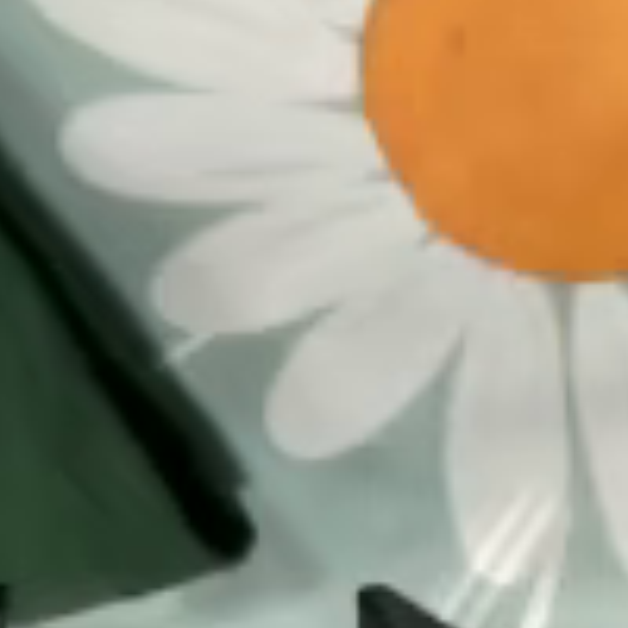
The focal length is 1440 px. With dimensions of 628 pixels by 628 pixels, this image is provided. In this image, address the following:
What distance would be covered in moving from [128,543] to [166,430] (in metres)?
0.022

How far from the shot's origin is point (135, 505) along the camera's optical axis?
20.6cm

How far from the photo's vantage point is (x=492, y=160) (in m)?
0.154

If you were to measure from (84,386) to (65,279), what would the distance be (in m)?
0.016

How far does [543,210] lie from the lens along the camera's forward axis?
15.4 cm

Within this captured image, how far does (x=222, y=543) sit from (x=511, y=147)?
0.080m

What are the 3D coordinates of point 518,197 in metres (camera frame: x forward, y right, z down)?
(0.155, 0.021, -0.012)

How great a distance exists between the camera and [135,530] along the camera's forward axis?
0.208 metres

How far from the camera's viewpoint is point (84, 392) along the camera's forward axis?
0.200m

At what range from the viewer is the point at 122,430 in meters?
0.201

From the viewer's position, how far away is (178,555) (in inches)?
8.15

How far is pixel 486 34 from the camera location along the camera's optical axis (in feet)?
0.484

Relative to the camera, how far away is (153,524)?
8.12 inches

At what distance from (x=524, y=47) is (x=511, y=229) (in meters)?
0.021

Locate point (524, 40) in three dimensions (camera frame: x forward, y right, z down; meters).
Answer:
(0.146, 0.021, -0.027)

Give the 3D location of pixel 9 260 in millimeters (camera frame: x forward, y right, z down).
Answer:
(195, -42, -7)

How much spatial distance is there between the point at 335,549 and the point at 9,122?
7.2cm
